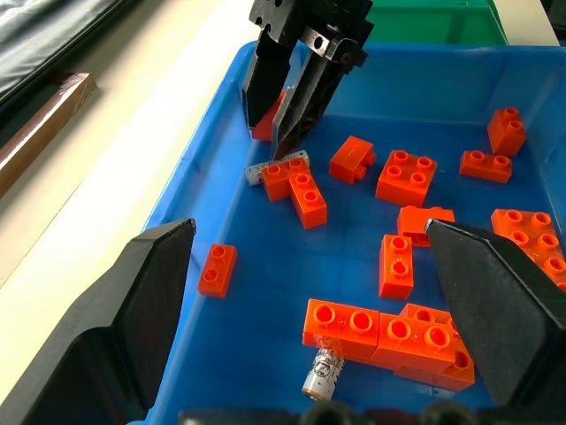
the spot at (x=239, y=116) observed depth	24.8 cm
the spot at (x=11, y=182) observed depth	27.3 cm
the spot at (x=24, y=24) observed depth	37.3 cm
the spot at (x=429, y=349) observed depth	14.7 cm
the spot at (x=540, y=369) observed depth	6.0 cm
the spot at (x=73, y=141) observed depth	30.1 cm
